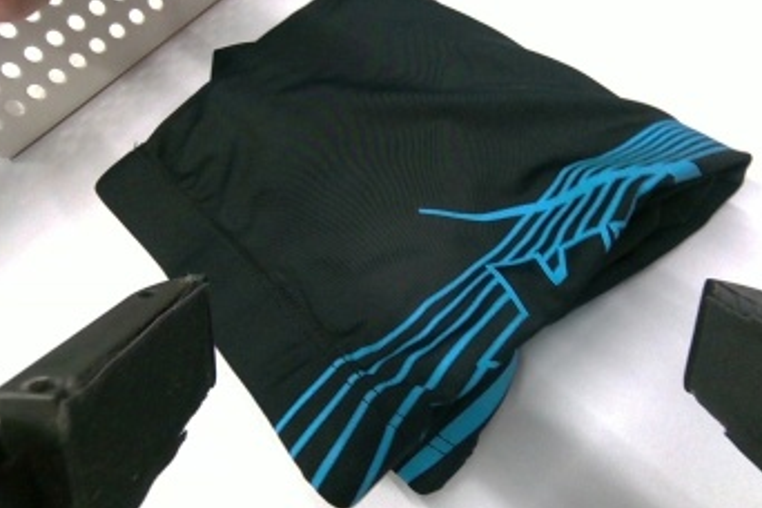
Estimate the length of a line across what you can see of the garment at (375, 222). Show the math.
True span ≈ 15.7 cm
Edge pixels: (232, 365), (541, 57)
Span in the image = √((541 - 232)² + (365 - 57)²) = 436 px
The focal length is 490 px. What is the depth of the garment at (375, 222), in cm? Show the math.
Depth = focal length · true span / span in the image = 490 · 15.7 / 436 = 17.6 cm
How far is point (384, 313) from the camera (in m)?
0.15
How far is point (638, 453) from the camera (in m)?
0.13
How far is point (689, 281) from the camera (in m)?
0.15
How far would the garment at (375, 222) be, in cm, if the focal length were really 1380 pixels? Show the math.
Depth = focal length · true span / span in the image = 1380 · 15.7 / 436 = 49.7 cm
